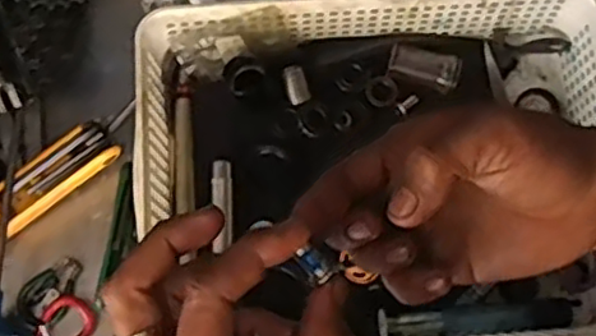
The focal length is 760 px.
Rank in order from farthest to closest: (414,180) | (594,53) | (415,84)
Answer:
(415,84), (594,53), (414,180)

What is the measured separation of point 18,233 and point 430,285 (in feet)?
1.089

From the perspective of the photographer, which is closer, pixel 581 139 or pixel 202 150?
pixel 581 139

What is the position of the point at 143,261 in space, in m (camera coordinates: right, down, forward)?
(-0.064, 0.038, 0.316)

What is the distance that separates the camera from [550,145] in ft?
1.087

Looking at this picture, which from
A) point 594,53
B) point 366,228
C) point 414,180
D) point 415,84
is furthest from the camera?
point 415,84

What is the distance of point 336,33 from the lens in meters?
0.574

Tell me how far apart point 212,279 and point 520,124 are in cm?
14.6

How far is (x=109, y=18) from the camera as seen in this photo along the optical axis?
61.9 cm

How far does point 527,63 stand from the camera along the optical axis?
0.601m

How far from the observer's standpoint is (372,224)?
1.147 ft

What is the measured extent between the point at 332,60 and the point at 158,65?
13.1cm

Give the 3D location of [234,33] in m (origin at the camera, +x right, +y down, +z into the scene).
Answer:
(-0.047, -0.098, 0.552)

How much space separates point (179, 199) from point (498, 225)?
27.0 cm

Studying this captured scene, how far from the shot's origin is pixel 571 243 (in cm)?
35.9

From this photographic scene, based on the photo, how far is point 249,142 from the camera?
575 mm

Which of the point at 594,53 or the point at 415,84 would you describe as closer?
the point at 594,53

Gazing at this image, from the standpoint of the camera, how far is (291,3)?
0.535 meters

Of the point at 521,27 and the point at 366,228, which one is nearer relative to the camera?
the point at 366,228

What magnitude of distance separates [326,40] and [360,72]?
40 millimetres

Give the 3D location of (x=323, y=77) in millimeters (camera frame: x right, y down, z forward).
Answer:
(20, -70, 582)

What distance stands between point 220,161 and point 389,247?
231mm

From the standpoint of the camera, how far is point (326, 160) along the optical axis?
1.877 feet
